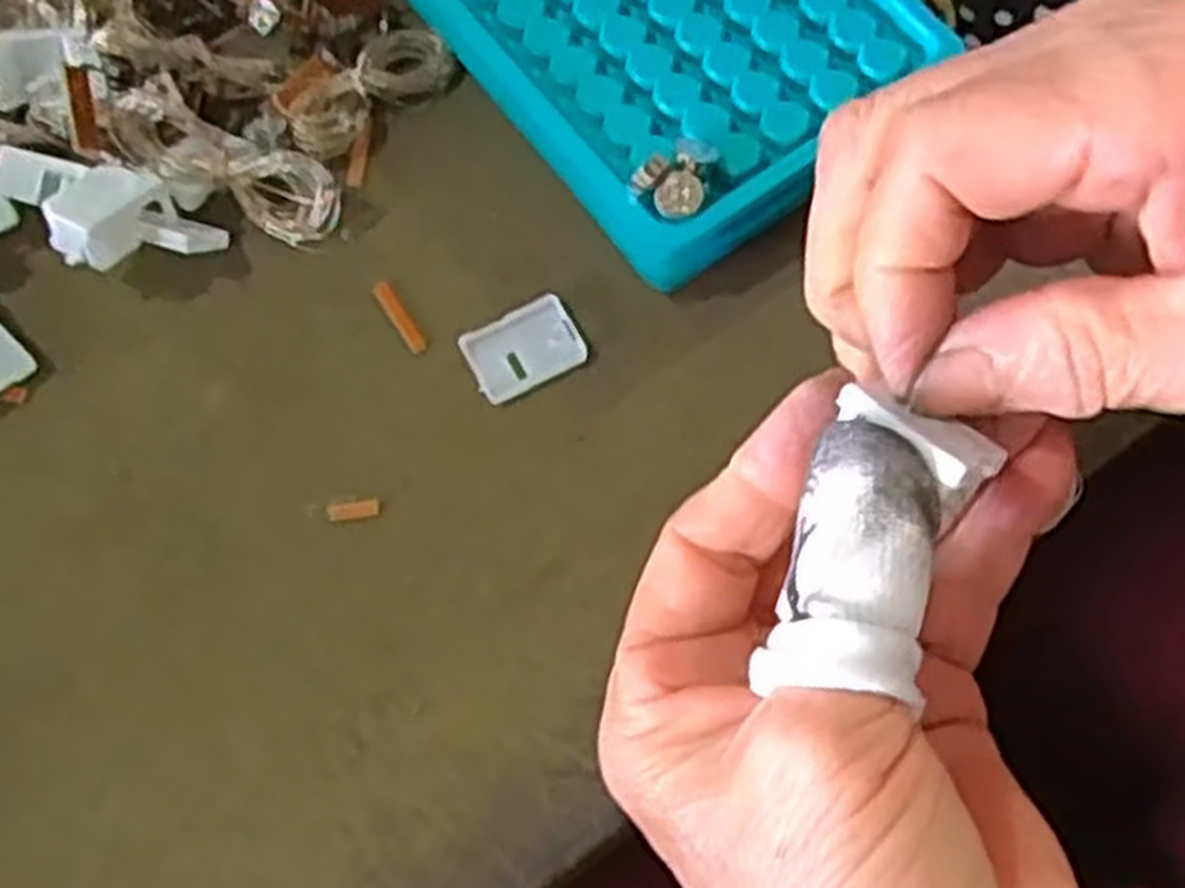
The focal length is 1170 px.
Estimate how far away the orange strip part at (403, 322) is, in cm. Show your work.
Opposite edges: (377, 282), (423, 352)
Actual span ≈ 2.1 cm
Span in pixels = sqrt((423 - 377)^2 + (352 - 282)^2) = 84 px
Depth = focal length * actual span / span in pixels = 1170 * 2.1 / 84 = 29.2 cm
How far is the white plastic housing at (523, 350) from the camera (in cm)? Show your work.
Opposite edges: (473, 375), (576, 323)
Actual span ≈ 2.8 cm
Span in pixels = sqrt((576 - 473)^2 + (375 - 323)^2) = 115 px
Depth = focal length * actual span / span in pixels = 1170 * 2.8 / 115 = 28.5 cm
